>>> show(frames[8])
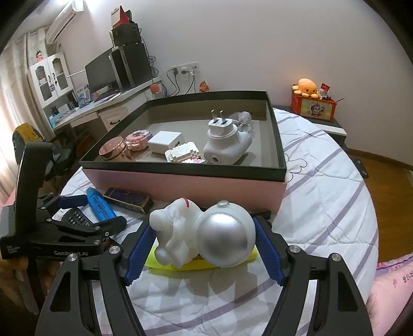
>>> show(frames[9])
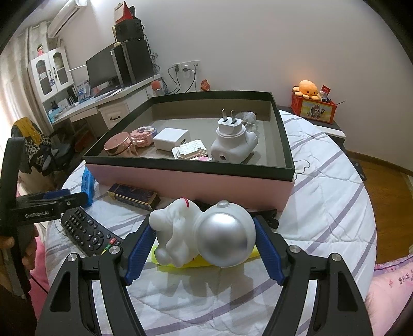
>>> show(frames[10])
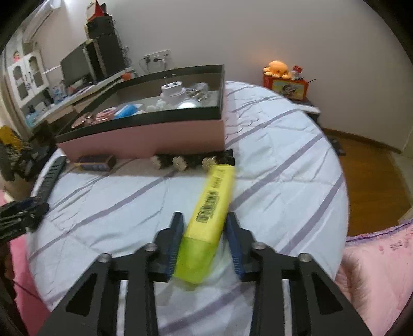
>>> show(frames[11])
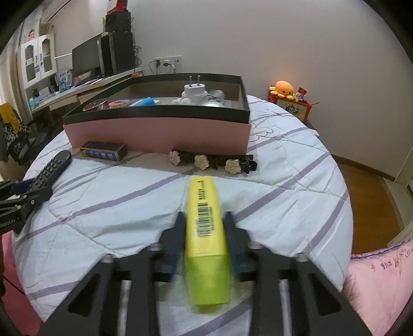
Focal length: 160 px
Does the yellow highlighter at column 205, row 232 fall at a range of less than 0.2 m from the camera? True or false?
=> True.
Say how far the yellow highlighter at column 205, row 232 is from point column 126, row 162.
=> 0.126 m.
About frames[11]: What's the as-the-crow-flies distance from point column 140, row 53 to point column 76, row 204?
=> 1.461 m.
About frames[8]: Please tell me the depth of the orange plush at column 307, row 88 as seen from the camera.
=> 0.749 m.
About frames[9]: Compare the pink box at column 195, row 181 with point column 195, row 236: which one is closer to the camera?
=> Point column 195, row 236.
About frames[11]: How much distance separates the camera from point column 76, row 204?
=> 0.120 m.
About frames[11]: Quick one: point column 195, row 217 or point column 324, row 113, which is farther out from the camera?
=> Point column 324, row 113.
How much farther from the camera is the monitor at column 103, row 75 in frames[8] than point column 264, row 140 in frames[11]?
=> 0.857 m.
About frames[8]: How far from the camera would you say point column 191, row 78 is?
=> 1.119 m.
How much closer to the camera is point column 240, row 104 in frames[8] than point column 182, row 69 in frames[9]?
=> 0.789 m.
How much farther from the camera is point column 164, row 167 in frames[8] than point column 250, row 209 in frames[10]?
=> 0.021 m.
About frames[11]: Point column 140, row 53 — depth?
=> 0.989 m.
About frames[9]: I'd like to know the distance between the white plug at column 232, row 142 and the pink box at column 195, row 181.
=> 0.069 m.
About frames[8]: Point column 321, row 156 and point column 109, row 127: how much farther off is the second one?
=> 0.833 m.
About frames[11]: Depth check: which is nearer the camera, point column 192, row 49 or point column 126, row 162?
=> Point column 126, row 162.
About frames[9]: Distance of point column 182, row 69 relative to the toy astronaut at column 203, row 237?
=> 1.354 m.
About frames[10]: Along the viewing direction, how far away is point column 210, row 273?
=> 0.094 m.
